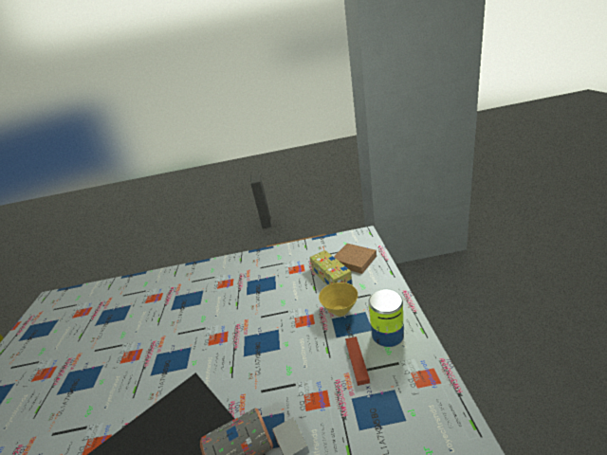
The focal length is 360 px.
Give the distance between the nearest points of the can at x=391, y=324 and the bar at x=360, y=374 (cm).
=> 4
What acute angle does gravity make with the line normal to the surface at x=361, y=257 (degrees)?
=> 1
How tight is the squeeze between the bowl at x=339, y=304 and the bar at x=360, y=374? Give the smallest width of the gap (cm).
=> 7
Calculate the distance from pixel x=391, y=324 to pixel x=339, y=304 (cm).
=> 20
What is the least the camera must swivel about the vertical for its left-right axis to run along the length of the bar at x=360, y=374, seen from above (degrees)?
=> 84
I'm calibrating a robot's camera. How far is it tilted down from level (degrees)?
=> 30
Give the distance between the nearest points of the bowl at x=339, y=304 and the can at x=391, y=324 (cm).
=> 5
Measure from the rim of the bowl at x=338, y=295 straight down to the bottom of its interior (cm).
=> 5
